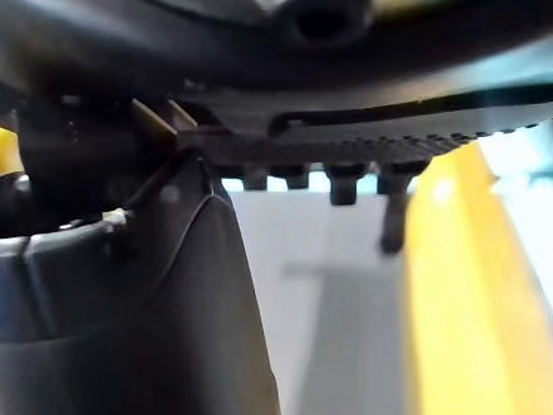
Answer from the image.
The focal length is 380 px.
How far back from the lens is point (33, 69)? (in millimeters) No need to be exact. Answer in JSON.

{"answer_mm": 55}

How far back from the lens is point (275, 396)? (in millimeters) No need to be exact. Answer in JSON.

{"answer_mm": 108}

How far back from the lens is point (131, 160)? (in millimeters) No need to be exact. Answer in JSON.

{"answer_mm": 60}

